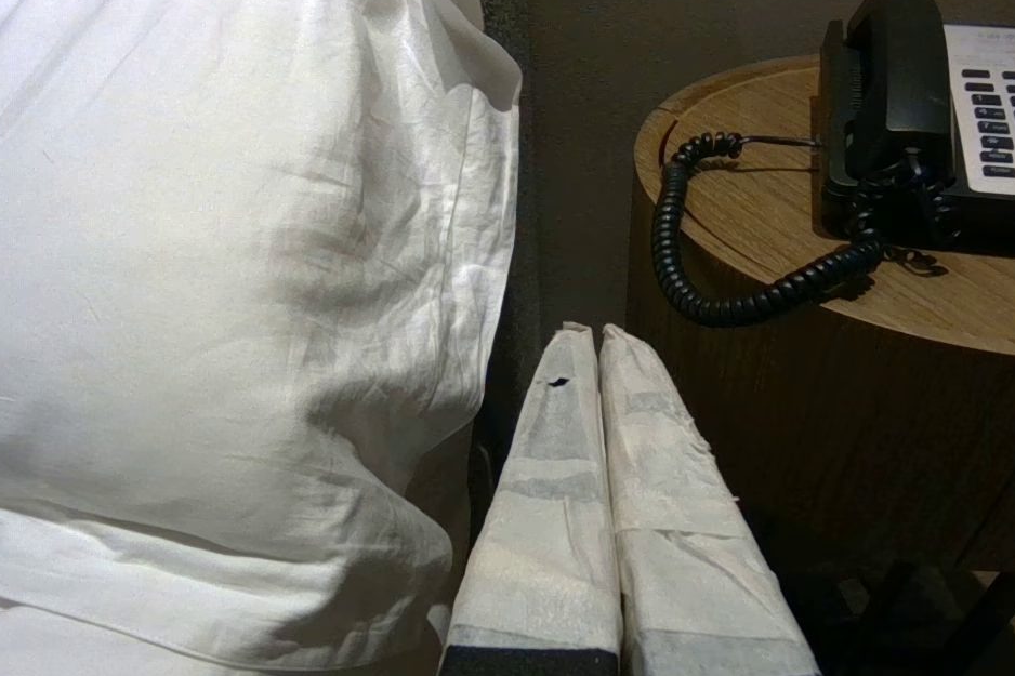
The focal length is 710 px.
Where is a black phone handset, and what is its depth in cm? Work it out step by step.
Position in the image: (886, 141)
Opposite edges: (671, 303), (947, 79)
Apparent size = √((947 − 671)² + (303 − 79)²) = 355 px
Physical size ≈ 19.1 cm
Depth = focal length × physical size ÷ apparent size = 710 × 19.1 ÷ 355 = 38.2 cm
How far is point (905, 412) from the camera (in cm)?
34.5
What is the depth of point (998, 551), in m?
0.390
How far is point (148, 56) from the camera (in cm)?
33.3
